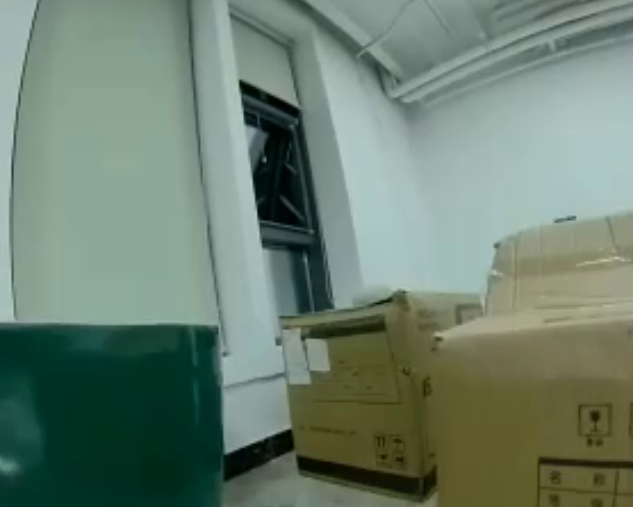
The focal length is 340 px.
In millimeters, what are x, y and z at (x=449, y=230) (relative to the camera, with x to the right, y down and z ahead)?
(1166, -227, 3033)

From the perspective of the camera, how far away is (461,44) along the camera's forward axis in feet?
9.797

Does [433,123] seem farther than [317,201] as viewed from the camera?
Yes

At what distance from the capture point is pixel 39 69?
1.055m

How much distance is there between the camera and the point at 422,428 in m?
0.756

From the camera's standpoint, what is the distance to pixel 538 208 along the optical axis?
262.2cm

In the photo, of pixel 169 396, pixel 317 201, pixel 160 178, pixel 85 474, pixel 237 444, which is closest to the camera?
pixel 85 474

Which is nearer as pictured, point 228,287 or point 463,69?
point 228,287

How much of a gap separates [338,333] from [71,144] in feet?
3.733

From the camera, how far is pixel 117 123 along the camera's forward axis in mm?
1257

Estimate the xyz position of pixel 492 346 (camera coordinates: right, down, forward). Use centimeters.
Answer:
(20.0, 9.6, 35.8)

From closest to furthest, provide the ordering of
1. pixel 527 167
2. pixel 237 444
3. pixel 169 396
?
1. pixel 169 396
2. pixel 237 444
3. pixel 527 167

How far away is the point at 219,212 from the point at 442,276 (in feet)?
6.939

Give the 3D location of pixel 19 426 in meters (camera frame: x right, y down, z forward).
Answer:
(-0.285, 0.150, 0.229)

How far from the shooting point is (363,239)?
6.615 ft

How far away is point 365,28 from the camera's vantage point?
266.2 cm

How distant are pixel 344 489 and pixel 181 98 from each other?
1.733 m

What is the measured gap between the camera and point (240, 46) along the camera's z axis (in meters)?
2.043

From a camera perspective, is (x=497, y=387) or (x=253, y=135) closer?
(x=497, y=387)

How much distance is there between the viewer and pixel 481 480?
33.5cm

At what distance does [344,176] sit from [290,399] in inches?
55.35

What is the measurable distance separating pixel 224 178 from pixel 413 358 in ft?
3.463

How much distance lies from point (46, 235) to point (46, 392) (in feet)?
3.030
